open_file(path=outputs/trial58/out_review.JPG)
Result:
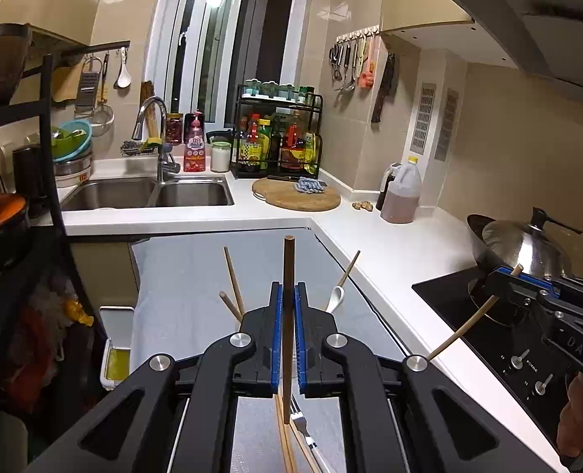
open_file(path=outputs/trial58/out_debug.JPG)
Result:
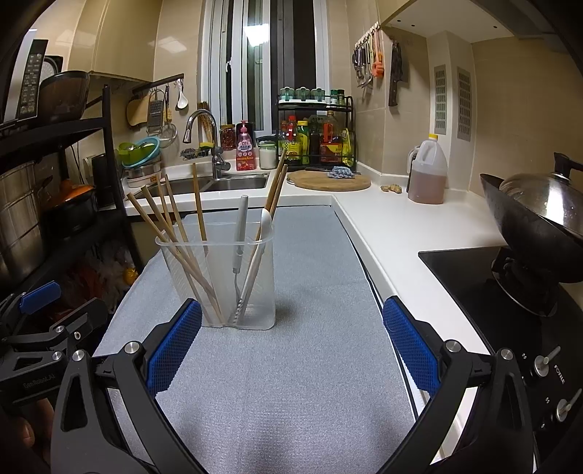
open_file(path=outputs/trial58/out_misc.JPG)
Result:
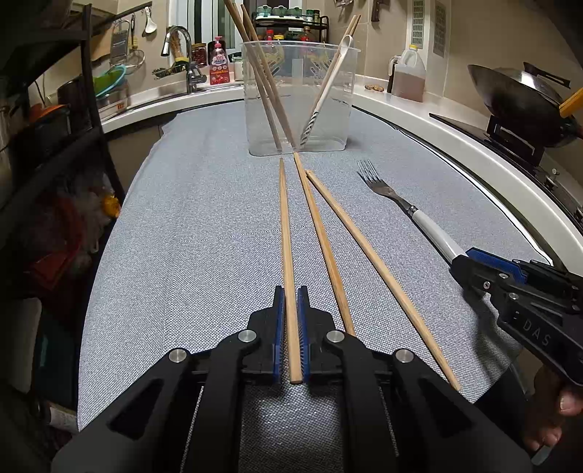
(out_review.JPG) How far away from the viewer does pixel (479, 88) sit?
About 67.6cm from the camera.
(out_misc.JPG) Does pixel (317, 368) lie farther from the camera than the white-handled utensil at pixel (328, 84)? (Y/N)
N
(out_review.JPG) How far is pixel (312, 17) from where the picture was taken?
97.0cm, roughly.
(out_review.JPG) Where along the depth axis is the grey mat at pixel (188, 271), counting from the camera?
58.7cm, roughly.
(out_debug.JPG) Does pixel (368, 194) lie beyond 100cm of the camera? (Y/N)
N
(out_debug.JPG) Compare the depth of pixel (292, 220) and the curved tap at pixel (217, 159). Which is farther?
My answer is the curved tap at pixel (217, 159).
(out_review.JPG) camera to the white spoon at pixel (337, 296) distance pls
The camera is 34.8cm from the white spoon at pixel (337, 296).
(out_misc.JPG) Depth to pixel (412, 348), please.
Roughly 10.3cm.
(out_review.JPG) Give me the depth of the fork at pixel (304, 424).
31.0cm from the camera.
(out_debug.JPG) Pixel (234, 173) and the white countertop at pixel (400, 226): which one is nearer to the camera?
That would be the white countertop at pixel (400, 226).
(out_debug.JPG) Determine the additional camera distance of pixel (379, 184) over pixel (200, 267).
Pixel (379, 184) is 55.5cm farther back.
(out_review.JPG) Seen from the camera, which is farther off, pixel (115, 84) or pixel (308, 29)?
It would be pixel (308, 29).
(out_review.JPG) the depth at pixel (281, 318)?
I'd estimate 9.5cm.
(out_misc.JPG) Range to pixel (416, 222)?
Close to 18.4cm.
